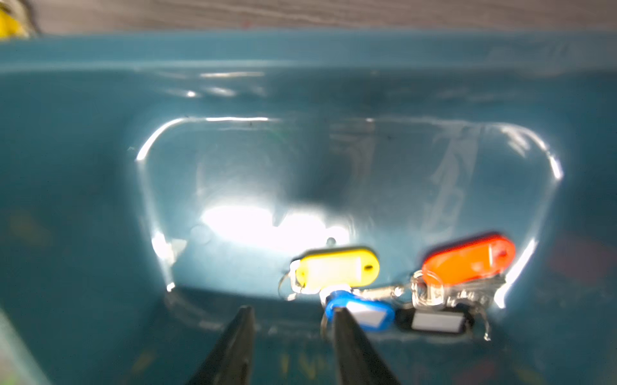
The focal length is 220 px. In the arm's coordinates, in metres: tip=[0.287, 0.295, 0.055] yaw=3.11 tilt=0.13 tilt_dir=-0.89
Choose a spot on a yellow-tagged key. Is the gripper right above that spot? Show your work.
Yellow-tagged key: pixel (337, 266)
Spot straight below the gripper: (306, 258)
Error right in the image ≈ 0.019 m
Error up in the image ≈ -0.003 m
Image right, in the arm's axes = (cos(yaw), sin(yaw)) = (cos(3.11), sin(3.11)) = (-1.000, 0.032)
Image up, in the arm's axes = (-sin(yaw), cos(yaw)) = (-0.032, -1.000)
Move = error right × image right + error up × image up = 0.019 × (-1.000, 0.032) + (-0.003) × (-0.032, -1.000) = (-0.019, 0.004) m
Goal = tip + move = (0.287, 0.295) + (-0.019, 0.004) = (0.268, 0.299) m
Distance to move = √((-0.019)² + 0.004²) = 0.019 m
Lined up (within 0.02 m)? 0.019 < 0.02, so yes
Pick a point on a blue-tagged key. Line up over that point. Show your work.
Blue-tagged key: pixel (364, 310)
Spot straight below the gripper: (306, 258)
Error right in the image ≈ 0.038 m
Error up in the image ≈ -0.034 m
Image right, in the arm's axes = (cos(yaw), sin(yaw)) = (cos(3.11), sin(3.11)) = (-1.000, 0.032)
Image up, in the arm's axes = (-sin(yaw), cos(yaw)) = (-0.032, -1.000)
Move = error right × image right + error up × image up = 0.038 × (-1.000, 0.032) + (-0.034) × (-0.032, -1.000) = (-0.037, 0.035) m
Goal = tip + move = (0.287, 0.295) + (-0.037, 0.035) = (0.250, 0.330) m
Distance to move = √((-0.037)² + 0.035²) = 0.051 m
Lined up already (within 0.02 m)? 0.051 ≥ 0.02, so no
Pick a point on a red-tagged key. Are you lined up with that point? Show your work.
Red-tagged key: pixel (467, 260)
Spot straight below the gripper: (306, 258)
Error right in the image ≈ 0.093 m
Error up in the image ≈ 0.005 m
Image right, in the arm's axes = (cos(yaw), sin(yaw)) = (cos(3.11), sin(3.11)) = (-1.000, 0.032)
Image up, in the arm's axes = (-sin(yaw), cos(yaw)) = (-0.032, -1.000)
Move = error right × image right + error up × image up = 0.093 × (-1.000, 0.032) + 0.005 × (-0.032, -1.000) = (-0.093, -0.002) m
Goal = tip + move = (0.287, 0.295) + (-0.093, -0.002) = (0.194, 0.293) m
Distance to move = √((-0.093)² + (-0.002)²) = 0.093 m
Lined up (within 0.02 m)? 0.093 ≥ 0.02, so no
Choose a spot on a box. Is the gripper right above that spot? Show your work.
Box: pixel (300, 100)
Spot straight below the gripper: (306, 258)
Error right in the image ≈ -0.004 m
Error up in the image ≈ 0.084 m
Image right, in the arm's axes = (cos(yaw), sin(yaw)) = (cos(3.11), sin(3.11)) = (-1.000, 0.032)
Image up, in the arm's axes = (-sin(yaw), cos(yaw)) = (-0.032, -1.000)
Move = error right × image right + error up × image up = -0.004 × (-1.000, 0.032) + 0.084 × (-0.032, -1.000) = (0.001, -0.084) m
Goal = tip + move = (0.287, 0.295) + (0.001, -0.084) = (0.288, 0.211) m
Distance to move = √(0.001² + (-0.084)²) = 0.084 m
Lined up (within 0.02 m)? 0.084 ≥ 0.02, so no
